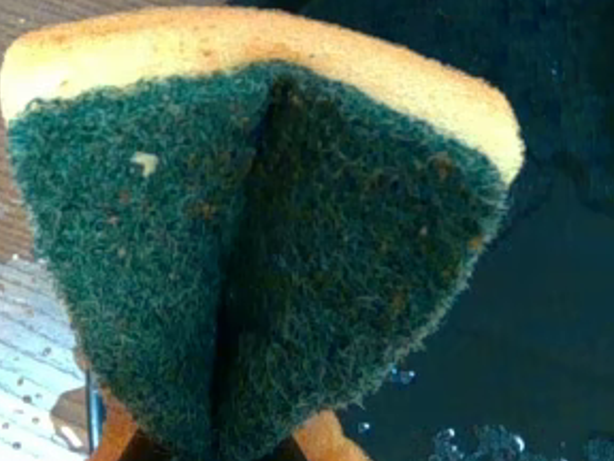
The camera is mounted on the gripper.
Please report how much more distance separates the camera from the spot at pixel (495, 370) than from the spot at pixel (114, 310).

About 17.7 cm.

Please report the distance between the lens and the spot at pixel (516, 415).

About 24.5 cm.

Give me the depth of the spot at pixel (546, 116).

About 25.0 cm.

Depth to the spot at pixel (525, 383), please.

About 24.5 cm.

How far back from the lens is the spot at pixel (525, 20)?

About 24.9 cm.

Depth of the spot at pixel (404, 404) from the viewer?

About 23.8 cm.

